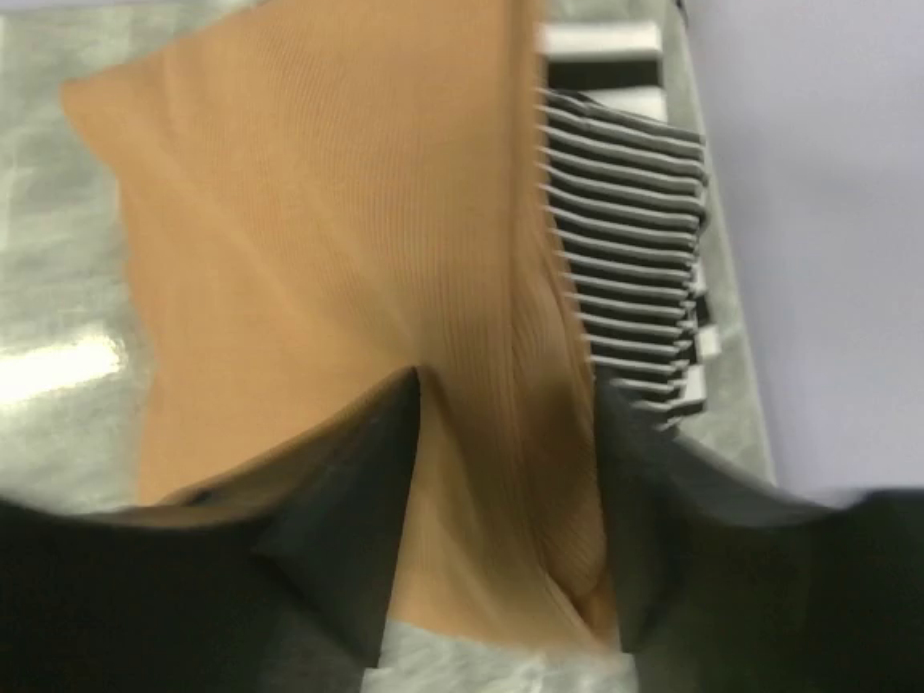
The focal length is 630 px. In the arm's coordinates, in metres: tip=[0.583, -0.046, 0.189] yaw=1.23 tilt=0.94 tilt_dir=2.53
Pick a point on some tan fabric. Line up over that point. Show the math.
Tan fabric: pixel (323, 154)
Where the gripper would land: (503, 383)
Offset right in the image ≈ -0.041 m
Offset up in the image ≈ 0.055 m
Image right, in the arm's axes = (cos(yaw), sin(yaw)) = (cos(1.23), sin(1.23)) = (0.334, 0.942)
Image up, in the arm's axes = (-sin(yaw), cos(yaw)) = (-0.942, 0.334)
Move = offset right × image right + offset up × image up = -0.041 × (0.334, 0.942) + 0.055 × (-0.942, 0.334) = (-0.066, -0.020) m
New position = tip + move = (0.583, -0.046) + (-0.066, -0.020) = (0.517, -0.066) m
Distance to move = √((-0.066)² + (-0.020)²) = 0.069 m
Lined up already (within 0.02 m)? 0.069 ≥ 0.02, so no
